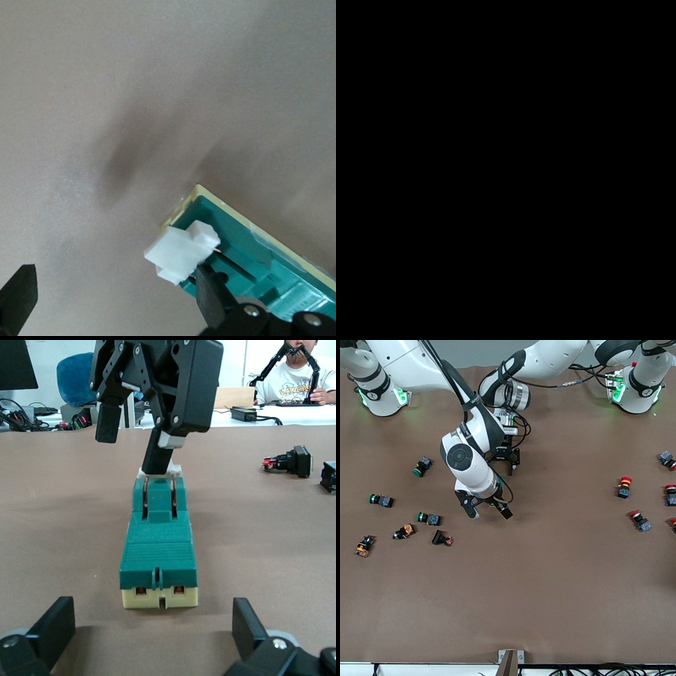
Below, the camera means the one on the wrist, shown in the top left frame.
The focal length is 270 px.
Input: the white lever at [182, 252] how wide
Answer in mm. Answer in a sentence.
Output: In reality, the white lever at [182, 252] is 26 mm wide.
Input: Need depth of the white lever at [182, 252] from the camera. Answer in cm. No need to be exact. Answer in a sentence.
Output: Seen from the camera, the white lever at [182, 252] lies at a depth of 14 cm.
